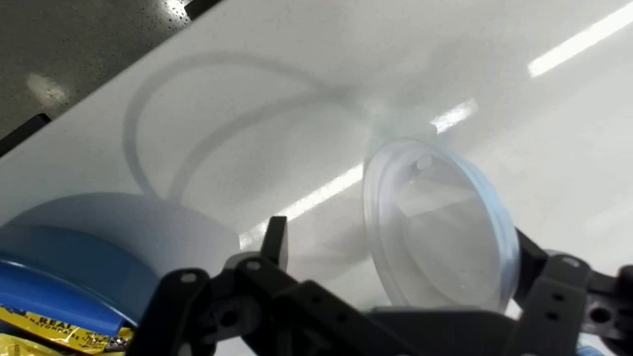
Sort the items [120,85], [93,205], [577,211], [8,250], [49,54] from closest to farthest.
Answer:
[8,250], [120,85], [93,205], [577,211], [49,54]

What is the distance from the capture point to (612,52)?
0.179m

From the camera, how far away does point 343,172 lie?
0.637ft

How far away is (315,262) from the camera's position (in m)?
0.215

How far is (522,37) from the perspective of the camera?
0.174 metres

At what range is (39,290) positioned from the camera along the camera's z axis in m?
0.176

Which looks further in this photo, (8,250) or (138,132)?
(138,132)

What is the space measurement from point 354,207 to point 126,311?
11.9 cm

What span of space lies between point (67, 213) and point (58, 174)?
22 mm

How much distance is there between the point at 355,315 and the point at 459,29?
0.476 ft

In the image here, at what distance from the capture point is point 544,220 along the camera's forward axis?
0.215 m

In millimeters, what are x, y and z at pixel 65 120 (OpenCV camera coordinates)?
(-120, -28, 173)

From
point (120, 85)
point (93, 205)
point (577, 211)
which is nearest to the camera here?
point (120, 85)

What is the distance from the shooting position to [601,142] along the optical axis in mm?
197

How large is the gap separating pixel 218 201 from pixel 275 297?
11.2 centimetres

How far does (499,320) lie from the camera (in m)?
0.092

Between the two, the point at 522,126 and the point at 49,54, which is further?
the point at 49,54

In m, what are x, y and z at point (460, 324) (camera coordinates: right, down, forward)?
(0.035, 0.036, 0.091)

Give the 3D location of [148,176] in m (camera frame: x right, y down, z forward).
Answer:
(-0.088, -0.002, 0.187)

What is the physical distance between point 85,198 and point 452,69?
0.197 meters

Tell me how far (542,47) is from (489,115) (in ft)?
0.127

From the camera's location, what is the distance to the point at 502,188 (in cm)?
20.5

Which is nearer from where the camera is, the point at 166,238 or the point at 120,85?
the point at 120,85
